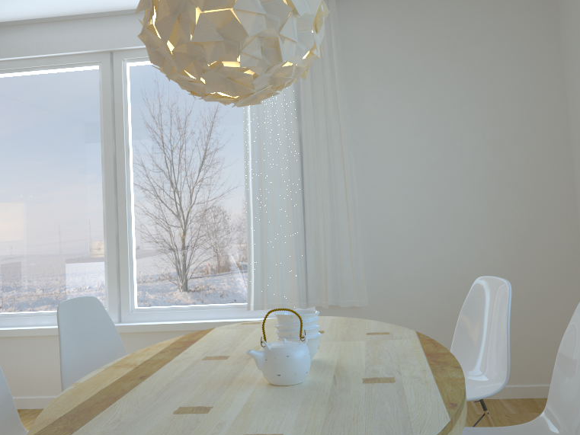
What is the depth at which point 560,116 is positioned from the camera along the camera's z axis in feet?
14.2

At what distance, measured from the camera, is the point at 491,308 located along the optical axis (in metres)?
2.95

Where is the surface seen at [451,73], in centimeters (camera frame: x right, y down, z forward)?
(107, -95, 440)

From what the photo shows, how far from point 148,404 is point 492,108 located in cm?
328

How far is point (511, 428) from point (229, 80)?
1.47 meters

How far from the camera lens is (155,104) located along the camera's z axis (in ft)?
15.5

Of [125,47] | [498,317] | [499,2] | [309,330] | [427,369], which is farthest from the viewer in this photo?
[125,47]

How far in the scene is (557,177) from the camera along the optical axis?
4332mm

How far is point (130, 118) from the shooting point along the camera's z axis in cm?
475

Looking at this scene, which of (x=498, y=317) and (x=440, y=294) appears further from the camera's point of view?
(x=440, y=294)

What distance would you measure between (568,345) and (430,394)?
0.68 metres

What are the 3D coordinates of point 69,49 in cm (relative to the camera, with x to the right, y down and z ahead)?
(-157, -120, 471)

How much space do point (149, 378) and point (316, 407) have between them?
66 centimetres

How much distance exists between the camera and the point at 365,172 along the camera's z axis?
176 inches

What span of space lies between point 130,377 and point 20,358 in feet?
9.67

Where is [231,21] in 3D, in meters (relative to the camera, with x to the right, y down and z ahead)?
(-0.17, -0.58, 1.96)

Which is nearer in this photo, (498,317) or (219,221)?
(498,317)

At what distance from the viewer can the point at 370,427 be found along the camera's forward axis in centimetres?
156

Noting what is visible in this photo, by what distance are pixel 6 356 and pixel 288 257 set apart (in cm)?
211

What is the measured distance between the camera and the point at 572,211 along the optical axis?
4323 millimetres

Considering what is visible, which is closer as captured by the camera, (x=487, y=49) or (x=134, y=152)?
(x=487, y=49)

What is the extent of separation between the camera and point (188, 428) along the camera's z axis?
63.5 inches

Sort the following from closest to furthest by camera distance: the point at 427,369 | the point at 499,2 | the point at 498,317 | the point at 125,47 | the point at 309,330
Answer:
the point at 427,369 < the point at 309,330 < the point at 498,317 < the point at 499,2 < the point at 125,47
